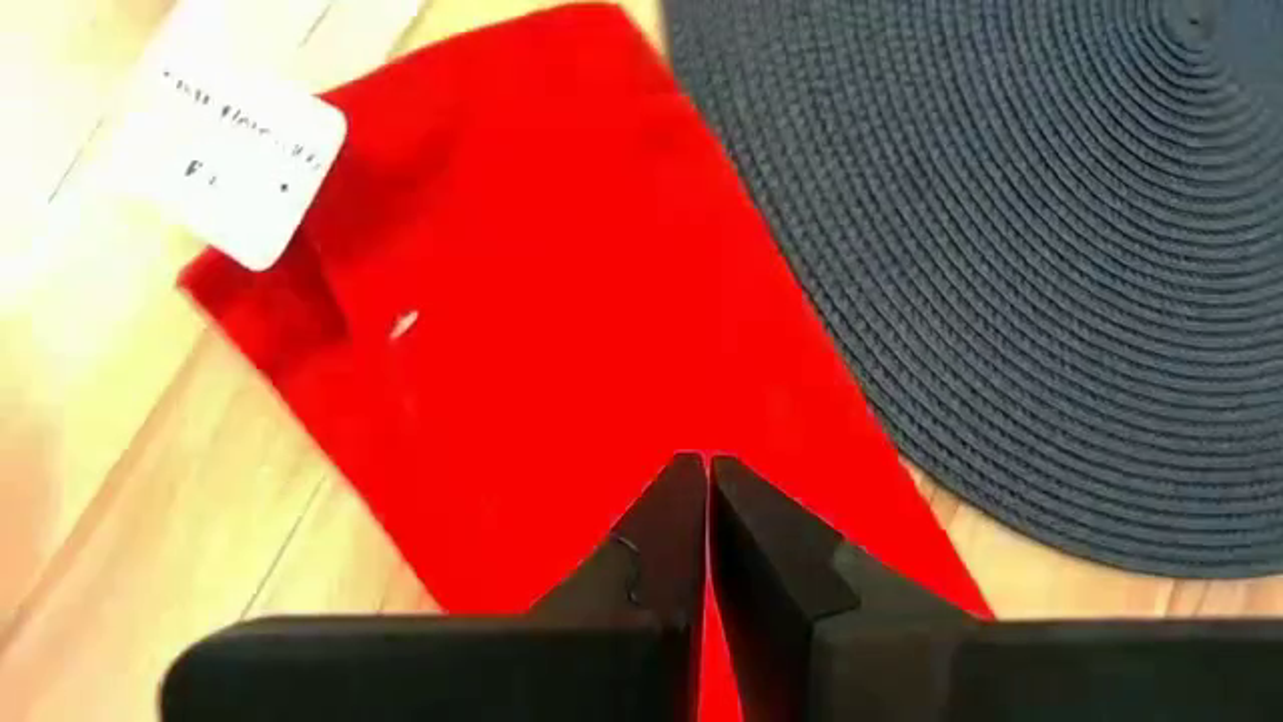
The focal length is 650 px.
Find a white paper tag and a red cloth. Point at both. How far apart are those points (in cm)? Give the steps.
White paper tag: pixel (229, 133), depth ≈ 15.4 cm
Red cloth: pixel (532, 231), depth ≈ 16.4 cm
Difference across the image ≈ 7.4 cm
Depth difference = 16.4 - 15.4 = 1.0 cm
Total distance = √(difference across the image² + depth difference²) = √(7.4² + 1.0²) = 7.5 cm
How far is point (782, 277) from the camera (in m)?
0.181
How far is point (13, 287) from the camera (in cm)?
14.3
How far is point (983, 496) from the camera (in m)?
0.191
